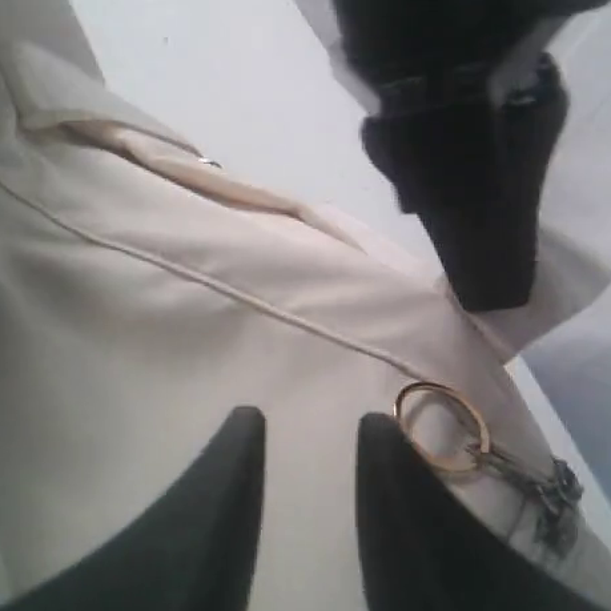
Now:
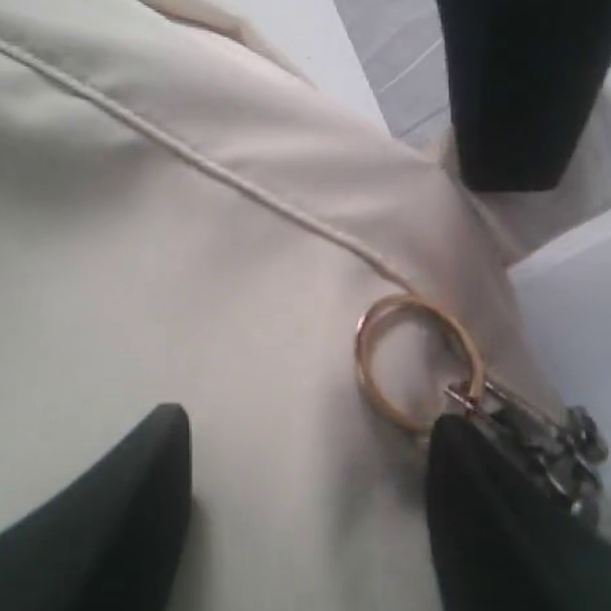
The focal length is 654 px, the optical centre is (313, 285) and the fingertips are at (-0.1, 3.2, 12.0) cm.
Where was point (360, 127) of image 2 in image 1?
[387, 274]
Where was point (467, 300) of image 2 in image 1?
[472, 389]
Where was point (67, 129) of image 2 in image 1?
[186, 304]
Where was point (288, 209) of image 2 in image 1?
[338, 337]
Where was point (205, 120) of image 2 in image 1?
[278, 285]
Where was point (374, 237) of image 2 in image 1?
[400, 350]
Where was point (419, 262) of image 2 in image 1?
[434, 366]
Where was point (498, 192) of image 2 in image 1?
[488, 311]
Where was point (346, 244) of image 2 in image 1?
[380, 356]
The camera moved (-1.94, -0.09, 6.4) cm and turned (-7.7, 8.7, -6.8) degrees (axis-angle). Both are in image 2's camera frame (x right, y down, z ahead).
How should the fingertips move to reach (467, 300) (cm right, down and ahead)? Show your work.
Match in image 1: (472, 389)
Lens distortion: small
Corrected for the turn = (472, 389) rotated by (7.7, -8.7, 6.8) degrees = (361, 311)
Disparity in x = 361 - 467 = -106 px
Pixels from centre = 361 - 313 = 48 px
Depth = (focal length · move right - pixels from centre · move ahead) / disparity = (654 · (-1.94) - 48 · 6.4) / (-106) = (-1268.76 - 307.2) / (-106) = -1575.96 / (-106) = 14.9 cm
Right of the camera = (x - centre x) · depth / focal length = (467 - 313) · 14.9 / 654 = 3.5 cm
Down from the camera = (y - centre y) · depth / focal length = (300 - 285) · 14.9 / 654 = 0.3 cm
Offset = (right, down, depth) - fingertips = (3.5, 0.3, 14.9) - (-0.1, 3.2, 12.0) = (3.6, -2.9, 2.9) cm
Between the fingers? no
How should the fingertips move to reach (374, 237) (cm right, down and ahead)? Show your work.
Match in image 1: (400, 350)
Lens distortion: small
Corrected for the turn = (400, 350) rotated by (7.7, -8.7, 6.8) degrees = (297, 266)
Disparity in x = 297 - 374 = -77 px
Pixels from centre = 297 - 313 = -16 px
Depth = (focal length · move right - pixels from centre · move ahead) / disparity = (654 · (-1.94) - (-16) · 6.4) / (-77) = (-1268.76 - (-102.4)) / (-77) = -1166.36 / (-77) = 15.1 cm
Right of the camera = (x - centre x) · depth / focal length = (374 - 313) · 15.1 / 654 = 1.4 cm
Down from the camera = (y - centre y) · depth / focal length = (237 - 285) · 15.1 / 654 = -1.1 cm
Offset = (right, down, depth) - fingertips = (1.4, -1.1, 15.1) - (-0.1, 3.2, 12.0) = (1.5, -4.3, 3.1) cm
Between the fingers? no
